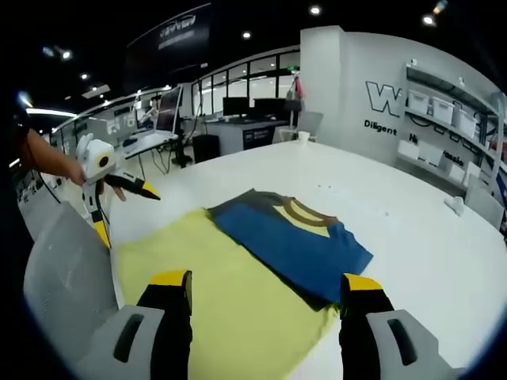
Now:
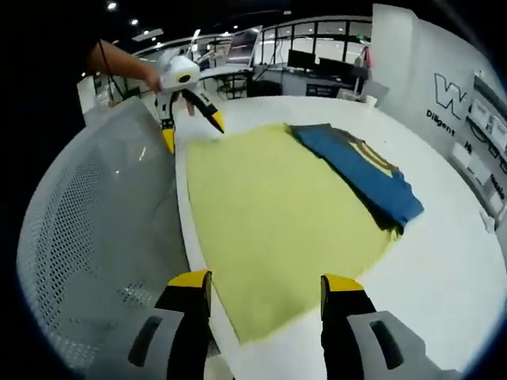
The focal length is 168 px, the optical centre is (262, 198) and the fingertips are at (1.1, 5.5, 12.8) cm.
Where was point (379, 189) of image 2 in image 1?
[310, 264]
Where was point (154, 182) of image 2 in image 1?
[98, 298]
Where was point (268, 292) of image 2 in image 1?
out of view
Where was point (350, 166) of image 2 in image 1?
[272, 246]
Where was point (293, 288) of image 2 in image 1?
out of view
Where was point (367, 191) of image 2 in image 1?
[292, 277]
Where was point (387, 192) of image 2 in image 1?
[321, 263]
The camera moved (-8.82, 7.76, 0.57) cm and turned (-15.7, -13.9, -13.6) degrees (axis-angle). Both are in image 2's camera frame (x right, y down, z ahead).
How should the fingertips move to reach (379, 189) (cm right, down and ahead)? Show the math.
In image 1: (310, 264)
Lens distortion: too large to triangulate
Estimated depth ≈ 24.7 cm
Right of the camera ≈ 20.9 cm
Down from the camera ≈ -1.6 cm
Offset = (right, down, depth) − fingertips = (20.9, -1.6, 24.7) − (1.1, 5.5, 12.8) = (19.8, -7.1, 11.9) cm
Between the fingers? no
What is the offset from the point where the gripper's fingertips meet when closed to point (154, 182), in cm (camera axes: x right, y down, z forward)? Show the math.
In image 1: (98, 298)
Lens distortion: too large to triangulate
Estimated depth ≈ 22.7 cm
Right of the camera ≈ -17.2 cm
Down from the camera ≈ -2.5 cm
Offset = (right, down, depth) − fingertips = (-17.2, -2.5, 22.7) − (1.1, 5.5, 12.8) = (-18.3, -8.0, 9.9) cm
Between the fingers? no
